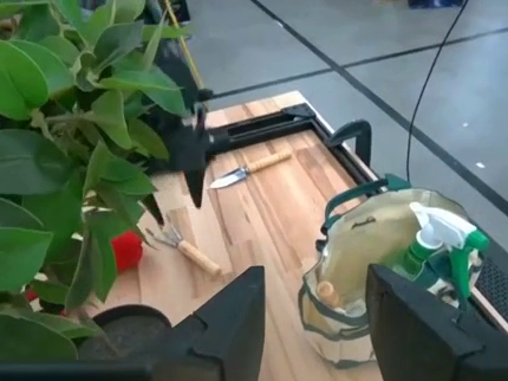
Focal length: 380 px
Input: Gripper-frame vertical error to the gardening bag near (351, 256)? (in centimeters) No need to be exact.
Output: down by 14
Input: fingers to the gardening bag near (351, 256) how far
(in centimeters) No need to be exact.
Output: 34
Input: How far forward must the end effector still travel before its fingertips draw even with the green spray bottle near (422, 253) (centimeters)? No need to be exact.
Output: 27
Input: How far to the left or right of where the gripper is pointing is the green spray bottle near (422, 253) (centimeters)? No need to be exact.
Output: right by 14
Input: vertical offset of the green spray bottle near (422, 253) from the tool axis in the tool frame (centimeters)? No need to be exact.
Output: down by 12
